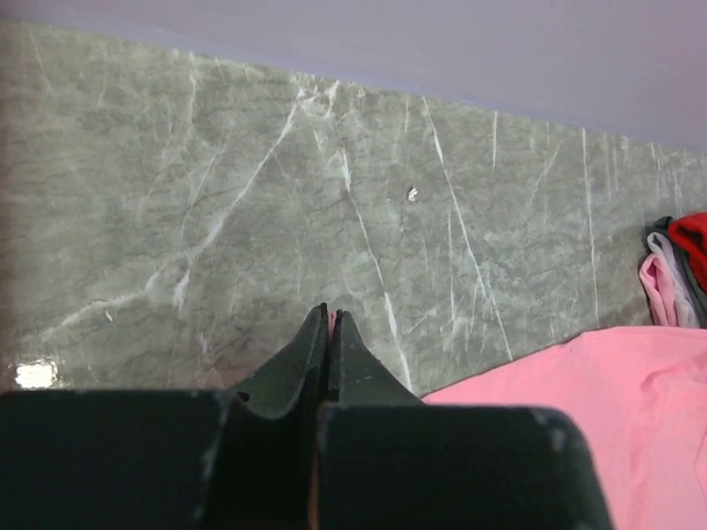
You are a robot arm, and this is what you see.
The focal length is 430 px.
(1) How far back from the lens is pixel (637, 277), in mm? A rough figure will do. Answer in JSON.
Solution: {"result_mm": 494}
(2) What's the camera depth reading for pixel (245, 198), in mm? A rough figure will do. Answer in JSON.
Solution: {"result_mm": 275}
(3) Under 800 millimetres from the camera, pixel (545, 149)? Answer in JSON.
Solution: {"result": true}
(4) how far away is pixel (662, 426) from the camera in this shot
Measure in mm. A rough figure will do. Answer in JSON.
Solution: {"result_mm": 444}
